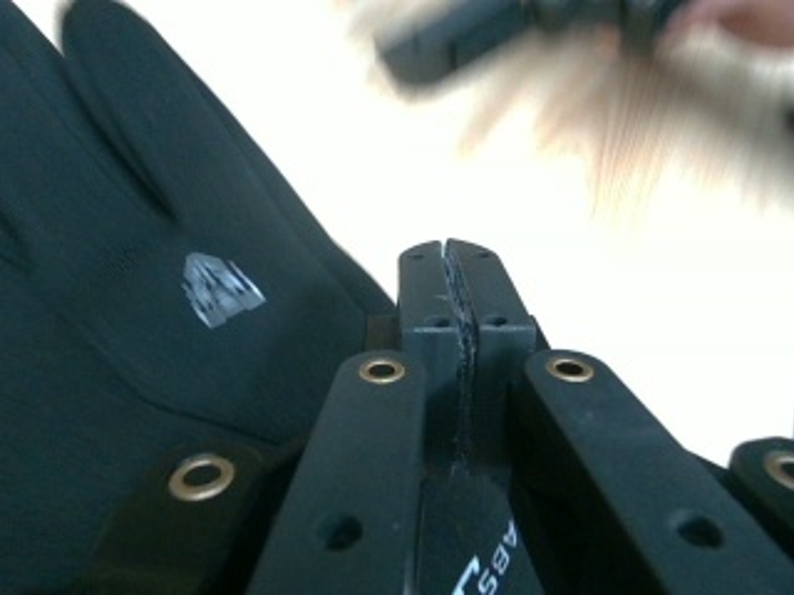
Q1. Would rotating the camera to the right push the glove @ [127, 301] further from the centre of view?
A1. yes

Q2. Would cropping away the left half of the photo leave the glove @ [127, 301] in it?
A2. no

